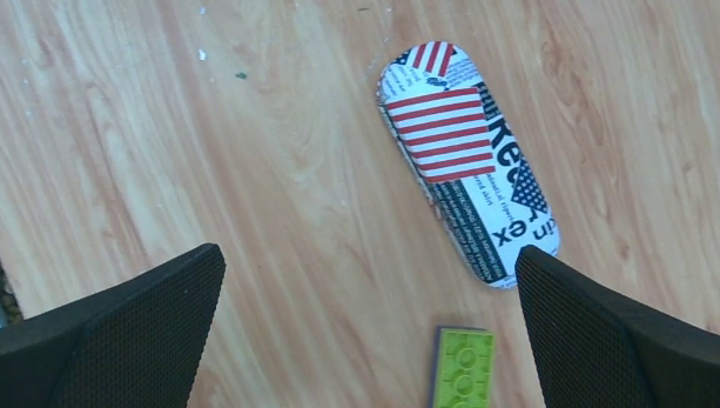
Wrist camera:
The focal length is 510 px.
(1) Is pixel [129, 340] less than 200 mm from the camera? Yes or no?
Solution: Yes.
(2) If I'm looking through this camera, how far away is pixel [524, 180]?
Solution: Approximately 298 mm.
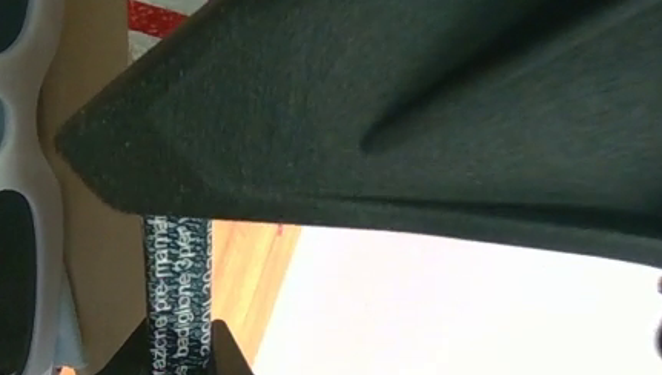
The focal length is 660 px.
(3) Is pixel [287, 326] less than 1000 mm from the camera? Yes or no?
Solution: Yes.
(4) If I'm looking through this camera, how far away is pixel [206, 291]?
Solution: Approximately 107 mm.
